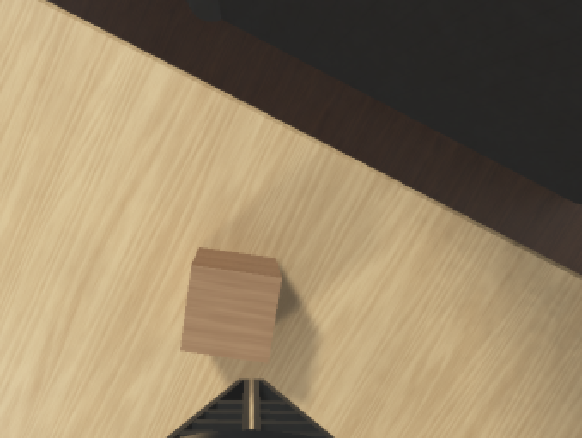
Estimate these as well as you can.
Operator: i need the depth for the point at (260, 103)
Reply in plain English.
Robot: Seen from the camera, the point at (260, 103) lies at a depth of 988mm.
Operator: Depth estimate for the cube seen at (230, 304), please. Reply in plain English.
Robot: Looking through the camera, the cube seen at (230, 304) is about 220mm away.
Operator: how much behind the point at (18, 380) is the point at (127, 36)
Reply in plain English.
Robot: Relative to the camera, the point at (127, 36) is deeper than the point at (18, 380) by 694mm.
